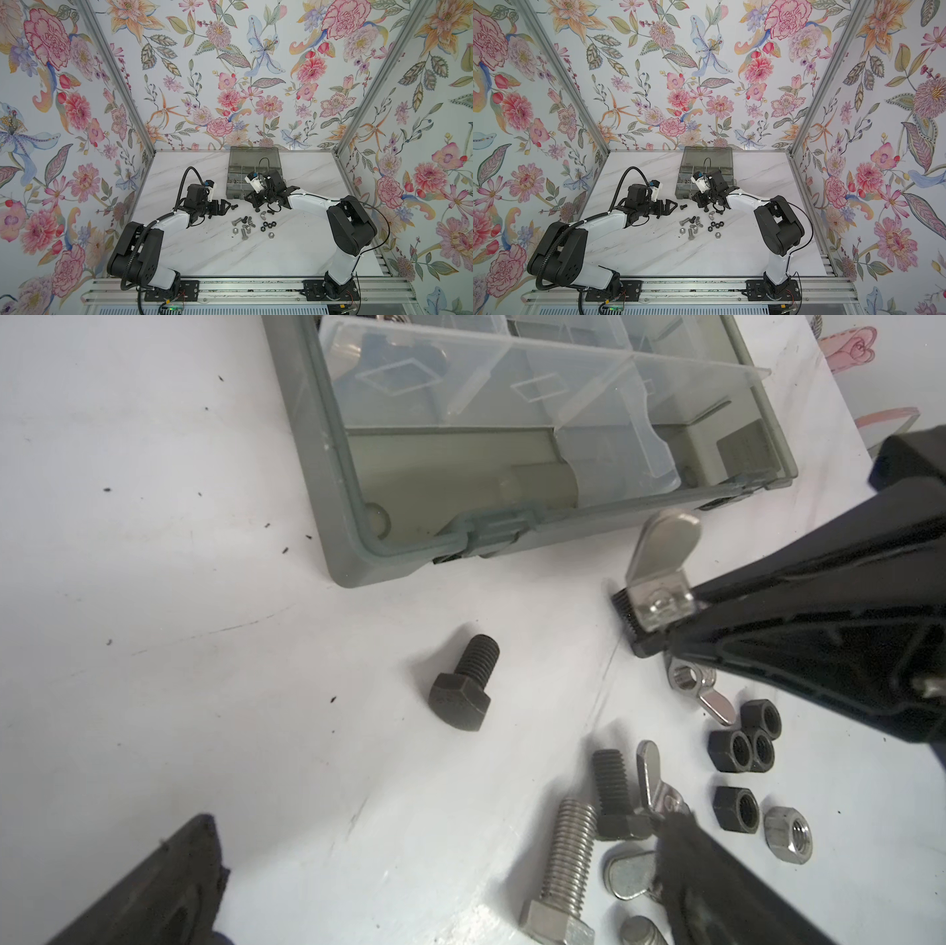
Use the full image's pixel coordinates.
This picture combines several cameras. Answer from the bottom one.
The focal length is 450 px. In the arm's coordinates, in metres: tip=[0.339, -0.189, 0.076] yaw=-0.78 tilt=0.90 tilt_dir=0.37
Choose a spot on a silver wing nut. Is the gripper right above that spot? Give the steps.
Silver wing nut: pixel (660, 565)
Spot straight below the gripper: (343, 809)
Offset right in the image ≈ 0.073 m
Offset up in the image ≈ 0.068 m
Image right, in the arm's axes = (cos(yaw), sin(yaw)) = (cos(-0.78), sin(-0.78)) = (0.711, -0.703)
Image up, in the arm's axes = (-sin(yaw), cos(yaw)) = (0.703, 0.711)
Move = offset right * image right + offset up * image up = 0.073 * (0.711, -0.703) + 0.068 * (0.703, 0.711) = (0.100, -0.003) m
Goal = tip + move = (0.339, -0.189) + (0.100, -0.003) = (0.439, -0.192) m
Distance to move = sqrt(0.100^2 + (-0.003)^2) = 0.100 m
Lined up (within 0.02 m)? 0.100 >= 0.02, so no
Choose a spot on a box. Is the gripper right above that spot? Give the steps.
Box: pixel (348, 510)
Spot straight below the gripper: (343, 809)
Offset right in the image ≈ -0.017 m
Offset up in the image ≈ 0.080 m
Image right, in the arm's axes = (cos(yaw), sin(yaw)) = (cos(-0.78), sin(-0.78)) = (0.711, -0.703)
Image up, in the arm's axes = (-sin(yaw), cos(yaw)) = (0.703, 0.711)
Move = offset right * image right + offset up * image up = -0.017 * (0.711, -0.703) + 0.080 * (0.703, 0.711) = (0.044, 0.069) m
Goal = tip + move = (0.339, -0.189) + (0.044, 0.069) = (0.383, -0.120) m
Distance to move = sqrt(0.044^2 + 0.069^2) = 0.082 m
Lined up (within 0.02 m)? 0.082 >= 0.02, so no
